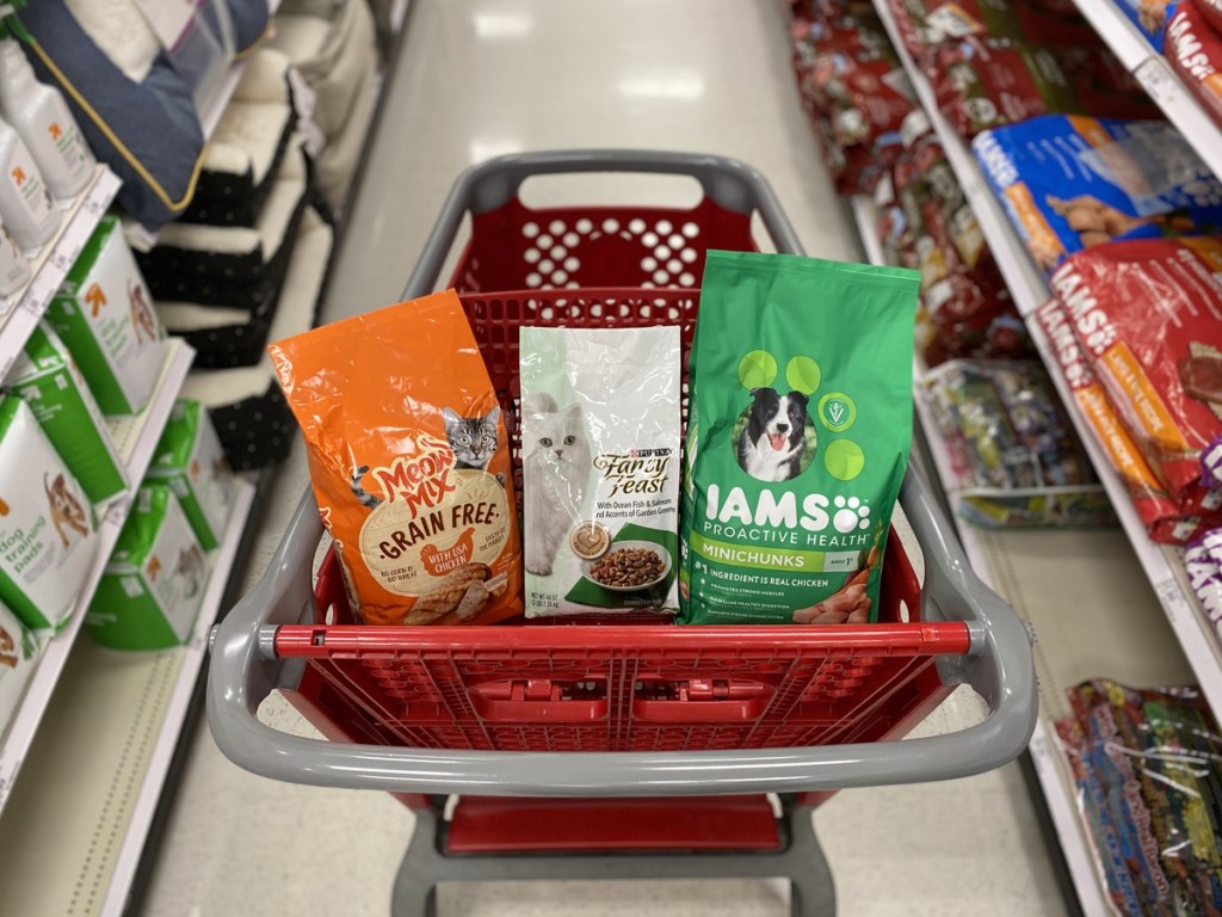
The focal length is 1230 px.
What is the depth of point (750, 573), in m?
1.13
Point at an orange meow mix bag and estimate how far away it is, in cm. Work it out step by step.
Location: (409, 462)
Endpoints: (363, 315), (458, 621)
Apparent span = √((458 - 363)² + (621 - 315)²) = 320 px
Actual span ≈ 29.5 cm
Depth = focal length × actual span / apparent span = 1230 × 29.5 / 320 = 113.4 cm
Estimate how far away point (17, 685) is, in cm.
147.9
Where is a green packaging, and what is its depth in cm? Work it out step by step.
Location: (794, 439)
Endpoints: (771, 622), (815, 259)
Apparent span = √((815 - 771)² + (622 - 259)²) = 366 px
Actual span ≈ 33.3 cm
Depth = focal length × actual span / apparent span = 1230 × 33.3 / 366 = 111.9 cm
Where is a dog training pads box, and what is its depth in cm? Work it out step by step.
Location: (110, 321)
Endpoints: (103, 219), (128, 412)
Apparent span = √((128 - 103)² + (412 - 219)²) = 195 px
Actual span ≈ 26.2 cm
Depth = focal length × actual span / apparent span = 1230 × 26.2 / 195 = 165.3 cm
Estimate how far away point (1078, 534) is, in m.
2.13
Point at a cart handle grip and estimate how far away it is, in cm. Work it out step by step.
Location: (623, 771)
Endpoints: (208, 711), (1032, 699)
Apparent span = √((1032 - 208)² + (711 - 699)²) = 824 px
Actual span ≈ 61.9 cm
Depth = focal length × actual span / apparent span = 1230 × 61.9 / 824 = 92.4 cm
